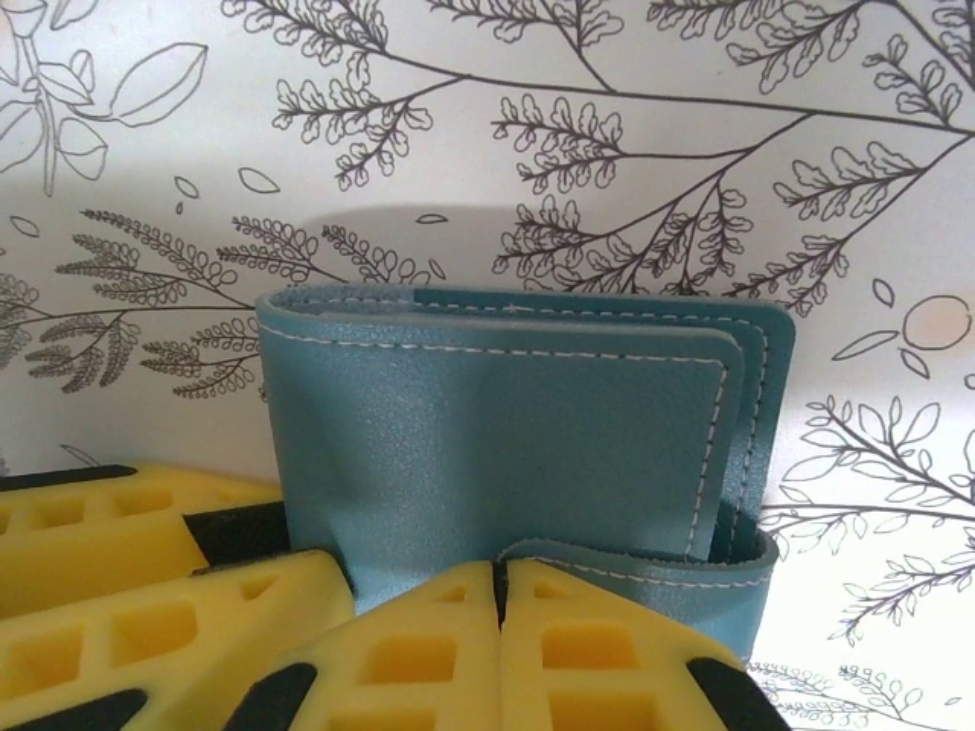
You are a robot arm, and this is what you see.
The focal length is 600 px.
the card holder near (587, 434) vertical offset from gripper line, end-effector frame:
2.7 cm up
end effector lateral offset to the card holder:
1.2 cm to the right
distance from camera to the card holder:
8.4 cm
